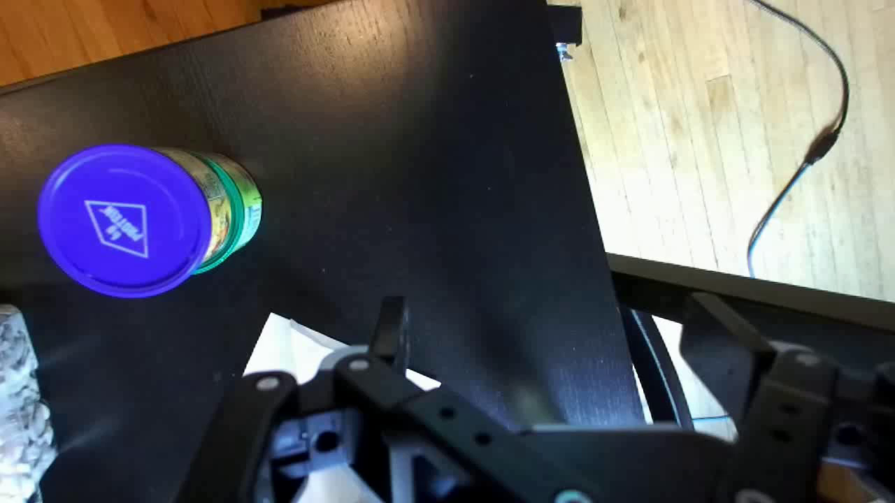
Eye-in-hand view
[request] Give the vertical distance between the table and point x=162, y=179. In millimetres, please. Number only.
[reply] 131
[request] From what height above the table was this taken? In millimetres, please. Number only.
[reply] 437
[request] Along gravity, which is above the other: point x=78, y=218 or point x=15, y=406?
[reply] point x=78, y=218
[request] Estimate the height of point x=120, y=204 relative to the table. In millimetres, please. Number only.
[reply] 131
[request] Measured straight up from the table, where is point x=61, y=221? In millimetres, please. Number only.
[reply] 130
